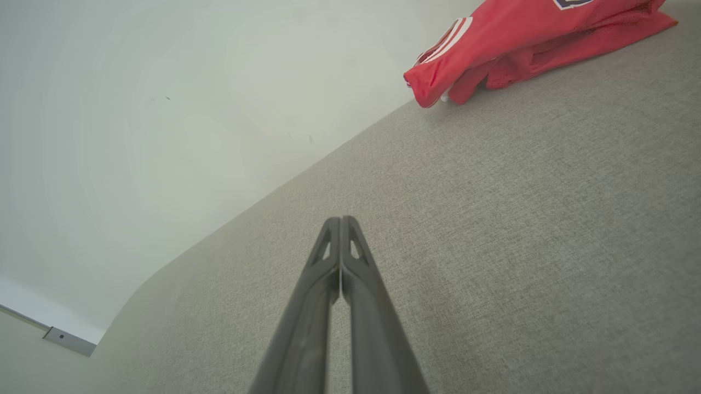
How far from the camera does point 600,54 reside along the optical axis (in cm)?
23.5

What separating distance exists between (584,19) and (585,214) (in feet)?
0.618

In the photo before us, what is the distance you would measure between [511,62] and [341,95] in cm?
38.2

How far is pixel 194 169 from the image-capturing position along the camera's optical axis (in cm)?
65.0

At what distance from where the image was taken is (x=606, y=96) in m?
0.198

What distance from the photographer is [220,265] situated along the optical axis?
1.142 ft

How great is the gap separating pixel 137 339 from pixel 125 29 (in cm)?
56.3

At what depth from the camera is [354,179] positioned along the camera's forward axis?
32.3 cm

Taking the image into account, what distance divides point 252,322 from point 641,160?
0.984ft

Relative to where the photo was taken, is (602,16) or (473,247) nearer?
(473,247)

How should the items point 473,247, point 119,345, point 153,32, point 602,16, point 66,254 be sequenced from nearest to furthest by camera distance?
point 473,247, point 602,16, point 119,345, point 153,32, point 66,254

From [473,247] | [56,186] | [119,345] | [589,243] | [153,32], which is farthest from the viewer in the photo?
[56,186]

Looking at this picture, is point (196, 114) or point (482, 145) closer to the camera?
point (482, 145)

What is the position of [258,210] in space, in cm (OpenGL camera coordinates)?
(-14.6, 1.2, -42.7)

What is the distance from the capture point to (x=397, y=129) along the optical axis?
359 millimetres

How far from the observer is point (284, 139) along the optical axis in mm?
624

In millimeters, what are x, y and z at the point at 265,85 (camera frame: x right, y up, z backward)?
(-176, 275, -561)

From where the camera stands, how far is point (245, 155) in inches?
25.11

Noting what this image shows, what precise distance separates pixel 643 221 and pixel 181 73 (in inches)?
27.77

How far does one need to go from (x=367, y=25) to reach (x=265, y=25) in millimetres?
194

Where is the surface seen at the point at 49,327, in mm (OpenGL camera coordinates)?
(-1088, -398, -916)

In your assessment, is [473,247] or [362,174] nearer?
[473,247]

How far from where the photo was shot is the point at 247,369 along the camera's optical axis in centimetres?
20.4
